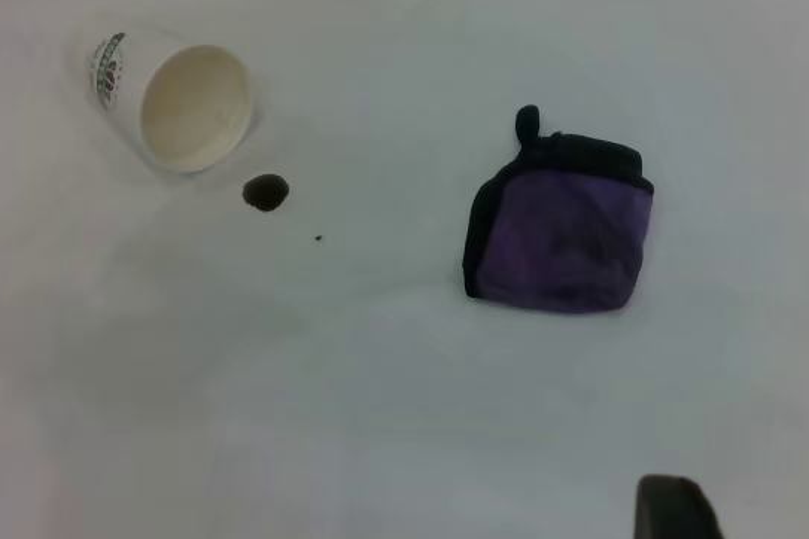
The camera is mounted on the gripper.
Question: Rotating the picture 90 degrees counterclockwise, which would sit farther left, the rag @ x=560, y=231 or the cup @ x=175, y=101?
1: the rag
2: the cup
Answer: 2: the cup

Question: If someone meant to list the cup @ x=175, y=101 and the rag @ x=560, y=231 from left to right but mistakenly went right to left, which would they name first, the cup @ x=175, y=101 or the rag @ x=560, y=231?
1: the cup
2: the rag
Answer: 2: the rag

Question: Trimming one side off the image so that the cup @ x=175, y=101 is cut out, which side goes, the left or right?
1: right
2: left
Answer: 2: left

